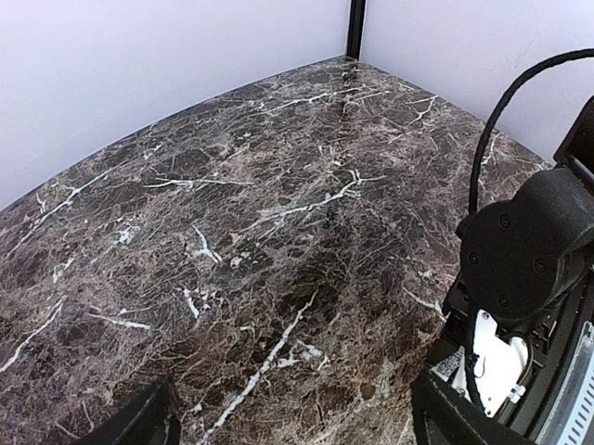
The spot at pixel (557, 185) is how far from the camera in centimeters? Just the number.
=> 10.5
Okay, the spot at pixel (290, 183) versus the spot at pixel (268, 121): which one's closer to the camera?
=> spot at pixel (290, 183)
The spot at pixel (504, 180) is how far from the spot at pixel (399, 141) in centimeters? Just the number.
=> 20.2
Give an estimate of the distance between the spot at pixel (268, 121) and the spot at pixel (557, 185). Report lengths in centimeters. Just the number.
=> 50.5
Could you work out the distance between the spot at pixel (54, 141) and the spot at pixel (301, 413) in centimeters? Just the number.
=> 58.7
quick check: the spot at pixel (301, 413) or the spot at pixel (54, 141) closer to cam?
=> spot at pixel (301, 413)
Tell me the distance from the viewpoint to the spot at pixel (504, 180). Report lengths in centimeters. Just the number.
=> 46.4
